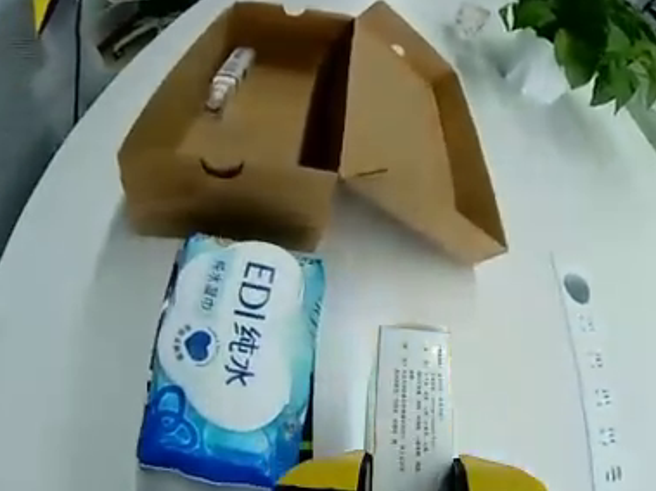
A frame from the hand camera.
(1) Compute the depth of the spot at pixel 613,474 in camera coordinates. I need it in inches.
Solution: 8.6 inches.
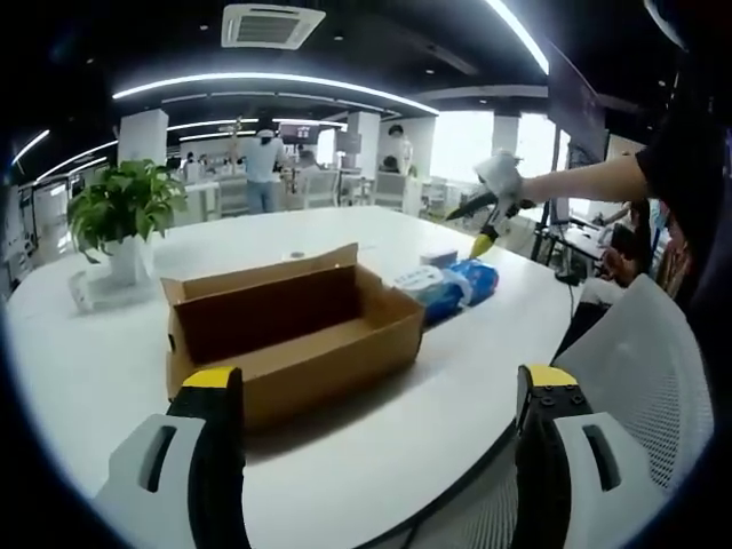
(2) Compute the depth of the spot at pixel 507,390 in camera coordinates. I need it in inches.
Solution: 10.2 inches.
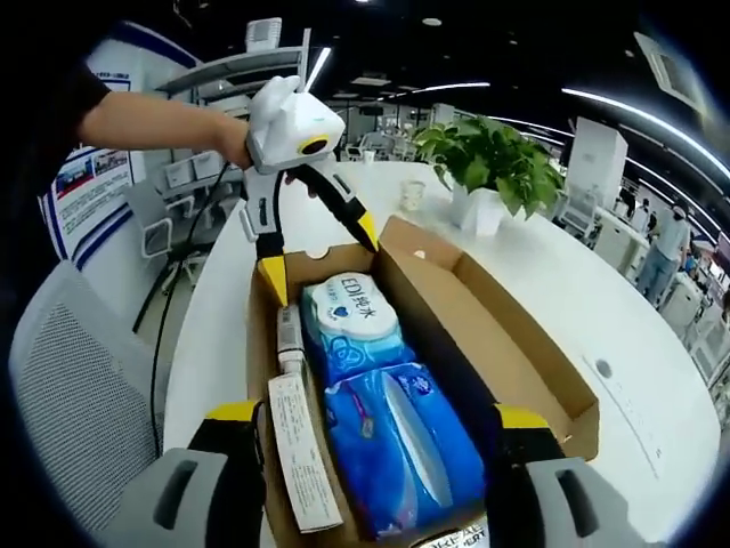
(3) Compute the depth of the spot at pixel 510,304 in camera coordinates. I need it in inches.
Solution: 11.2 inches.
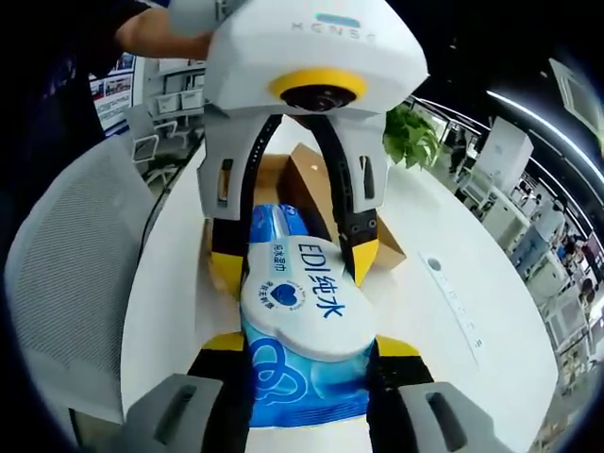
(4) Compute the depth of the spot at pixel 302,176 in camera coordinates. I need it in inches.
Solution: 14.0 inches.
